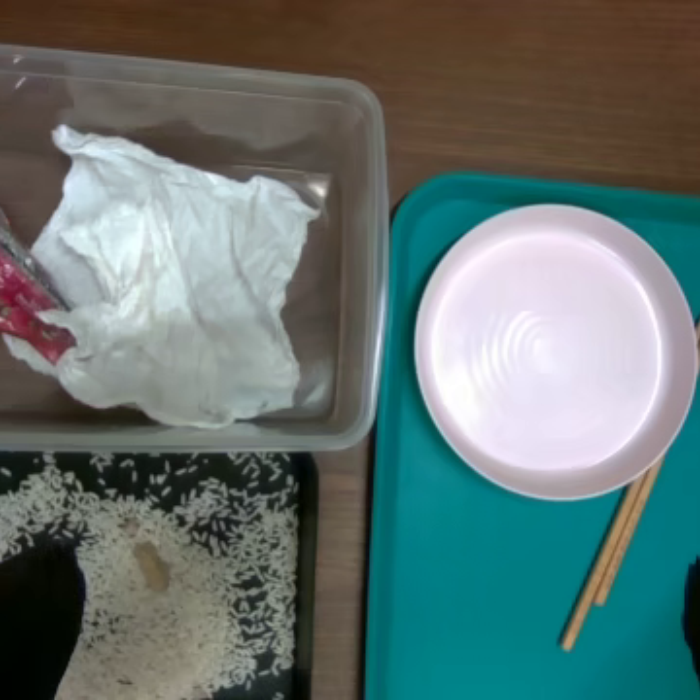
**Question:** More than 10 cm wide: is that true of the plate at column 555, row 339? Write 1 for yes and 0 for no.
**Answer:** 1

